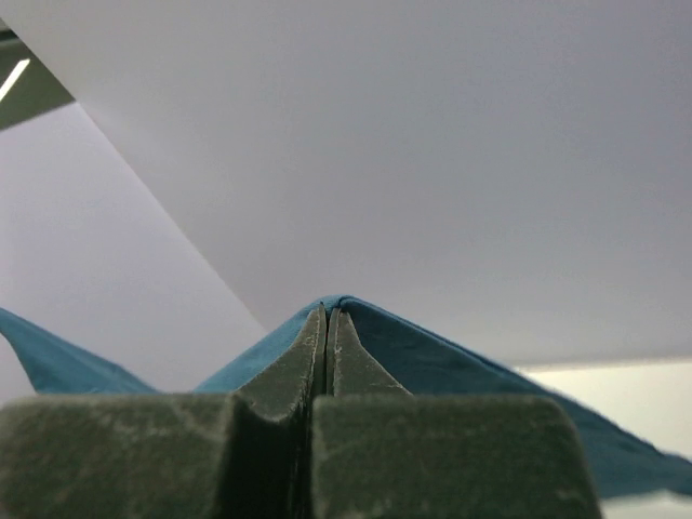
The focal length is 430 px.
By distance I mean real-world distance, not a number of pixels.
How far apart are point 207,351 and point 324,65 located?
72.2cm

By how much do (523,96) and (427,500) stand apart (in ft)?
2.104

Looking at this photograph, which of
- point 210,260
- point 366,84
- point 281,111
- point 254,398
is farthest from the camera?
point 210,260

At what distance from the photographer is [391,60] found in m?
0.605

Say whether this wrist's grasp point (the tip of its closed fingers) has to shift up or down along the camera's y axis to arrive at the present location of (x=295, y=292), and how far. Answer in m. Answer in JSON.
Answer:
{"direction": "down", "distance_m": 0.054}

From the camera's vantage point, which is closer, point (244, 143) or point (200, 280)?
point (244, 143)

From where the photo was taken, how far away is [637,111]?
54.0 cm

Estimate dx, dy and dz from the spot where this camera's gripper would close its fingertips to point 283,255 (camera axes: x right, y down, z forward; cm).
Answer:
(-13.9, -3.3, 80.0)

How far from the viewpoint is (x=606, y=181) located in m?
0.607

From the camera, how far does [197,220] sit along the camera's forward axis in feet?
3.207

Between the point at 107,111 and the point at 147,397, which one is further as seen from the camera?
the point at 107,111

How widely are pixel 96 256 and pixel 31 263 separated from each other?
115 mm

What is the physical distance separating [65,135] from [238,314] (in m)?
0.562

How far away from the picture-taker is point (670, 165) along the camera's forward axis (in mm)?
566

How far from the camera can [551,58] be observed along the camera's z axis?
53.6 centimetres

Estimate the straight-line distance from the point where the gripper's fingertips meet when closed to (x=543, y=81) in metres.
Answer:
0.548

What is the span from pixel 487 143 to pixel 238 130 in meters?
0.440

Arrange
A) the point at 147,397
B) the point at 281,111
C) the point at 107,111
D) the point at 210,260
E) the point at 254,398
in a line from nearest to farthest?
the point at 147,397, the point at 254,398, the point at 281,111, the point at 107,111, the point at 210,260

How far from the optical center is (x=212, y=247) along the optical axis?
40.17 inches

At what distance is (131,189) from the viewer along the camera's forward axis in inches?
37.93

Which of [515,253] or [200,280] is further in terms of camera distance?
[200,280]

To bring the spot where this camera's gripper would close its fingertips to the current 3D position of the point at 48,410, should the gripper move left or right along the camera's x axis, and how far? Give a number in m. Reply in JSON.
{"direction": "left", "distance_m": 0.018}

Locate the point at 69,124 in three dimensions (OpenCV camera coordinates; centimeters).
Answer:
(-58.6, -28.7, 88.0)

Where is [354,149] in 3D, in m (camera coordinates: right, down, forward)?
(0.009, -0.190, 0.720)

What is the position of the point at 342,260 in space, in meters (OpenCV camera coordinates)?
(-0.014, -0.004, 0.893)

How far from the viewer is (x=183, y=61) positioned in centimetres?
72.9

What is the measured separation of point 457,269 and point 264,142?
1.409 feet
